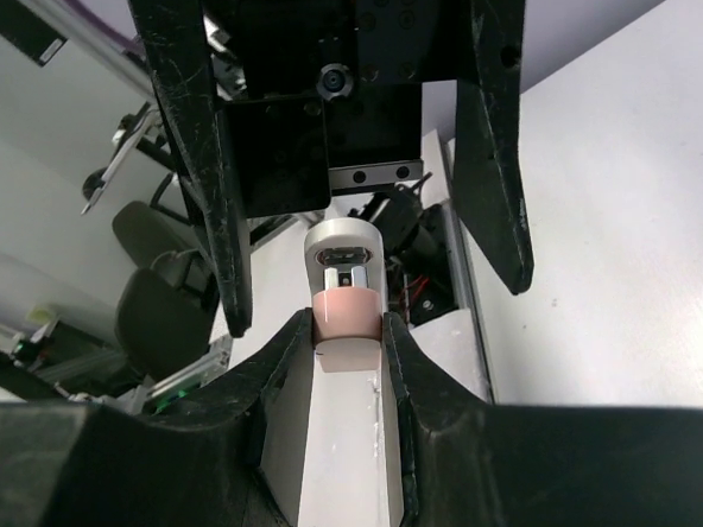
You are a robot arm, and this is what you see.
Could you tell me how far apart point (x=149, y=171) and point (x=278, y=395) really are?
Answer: 275.3 centimeters.
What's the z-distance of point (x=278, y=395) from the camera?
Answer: 8.8 centimeters.
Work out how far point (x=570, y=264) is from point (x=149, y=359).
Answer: 153.3 centimeters.
